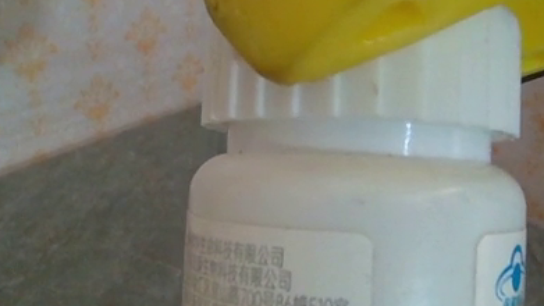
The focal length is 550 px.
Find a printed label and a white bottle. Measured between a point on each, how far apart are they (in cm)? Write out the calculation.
Printed label: pixel (276, 299), depth ~ 5.8 cm
White bottle: pixel (356, 237), depth ~ 5.7 cm
Gap across the image ~ 1.1 cm
Depth gap = 5.8 - 5.7 = 0.1 cm
Total distance = sqrt(gap across the image**2 + depth gap**2) = sqrt(1.1**2 + 0.1**2) = 1.1 cm
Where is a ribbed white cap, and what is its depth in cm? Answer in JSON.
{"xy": [458, 78], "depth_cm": 6.3}
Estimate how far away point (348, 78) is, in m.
0.061
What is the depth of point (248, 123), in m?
0.066
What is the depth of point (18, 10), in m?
0.472
